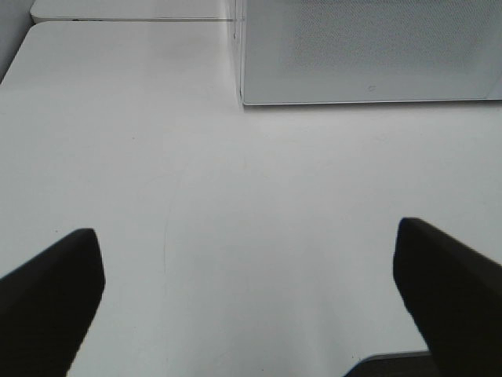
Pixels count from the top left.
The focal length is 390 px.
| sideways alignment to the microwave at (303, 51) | right by 7.2 cm |
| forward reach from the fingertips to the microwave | 39.5 cm |
